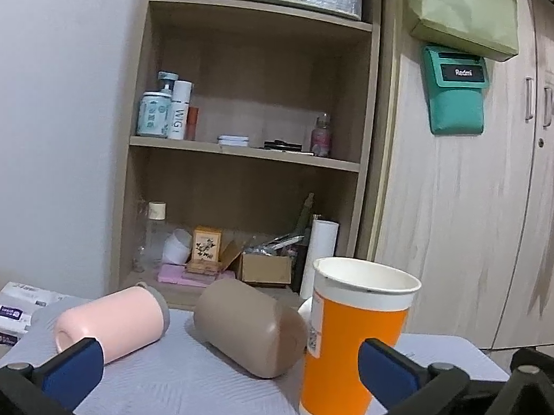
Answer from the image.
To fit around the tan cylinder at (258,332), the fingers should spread 0.073 metres.
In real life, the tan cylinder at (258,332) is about 0.121 metres long.
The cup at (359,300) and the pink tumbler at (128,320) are 0.216 metres apart.
